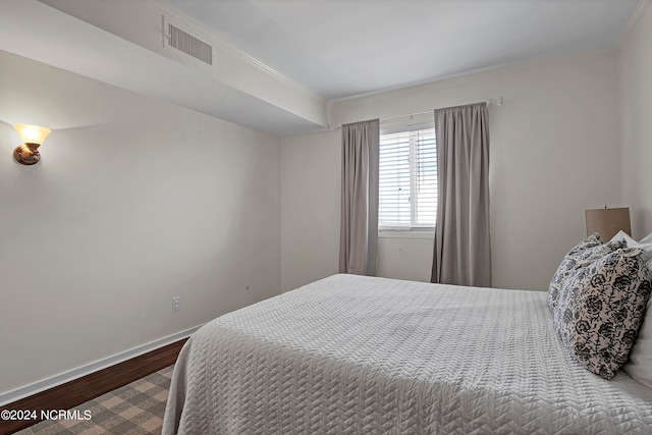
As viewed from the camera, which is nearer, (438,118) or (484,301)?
(484,301)

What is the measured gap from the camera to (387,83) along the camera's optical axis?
144 inches

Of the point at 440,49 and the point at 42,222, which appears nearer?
the point at 42,222

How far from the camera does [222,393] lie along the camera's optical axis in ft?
4.89

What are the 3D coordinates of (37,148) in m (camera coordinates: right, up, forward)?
(-1.90, 0.46, 2.27)

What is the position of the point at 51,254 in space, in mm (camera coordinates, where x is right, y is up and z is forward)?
(-1925, -257, 2424)

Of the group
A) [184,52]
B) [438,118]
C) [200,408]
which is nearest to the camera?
[200,408]

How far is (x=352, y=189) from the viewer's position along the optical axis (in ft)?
13.2

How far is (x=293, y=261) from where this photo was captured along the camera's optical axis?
15.1 ft

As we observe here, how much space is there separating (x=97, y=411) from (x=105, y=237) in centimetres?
126

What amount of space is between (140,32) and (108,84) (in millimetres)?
803

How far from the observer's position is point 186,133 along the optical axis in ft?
11.2

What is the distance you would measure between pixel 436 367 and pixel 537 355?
1.34ft

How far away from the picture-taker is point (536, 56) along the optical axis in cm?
309

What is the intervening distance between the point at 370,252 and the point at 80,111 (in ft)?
9.77

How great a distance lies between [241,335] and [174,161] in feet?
7.58

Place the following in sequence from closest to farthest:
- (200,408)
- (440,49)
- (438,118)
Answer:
(200,408) → (440,49) → (438,118)

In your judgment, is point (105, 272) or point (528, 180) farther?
point (528, 180)

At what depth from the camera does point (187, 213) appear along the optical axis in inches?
135

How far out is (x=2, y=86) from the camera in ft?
7.16

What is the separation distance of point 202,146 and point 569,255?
3.25 m

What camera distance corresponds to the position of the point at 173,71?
2.56 meters

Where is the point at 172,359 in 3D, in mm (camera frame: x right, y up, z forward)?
(-1264, -1167, 2850)
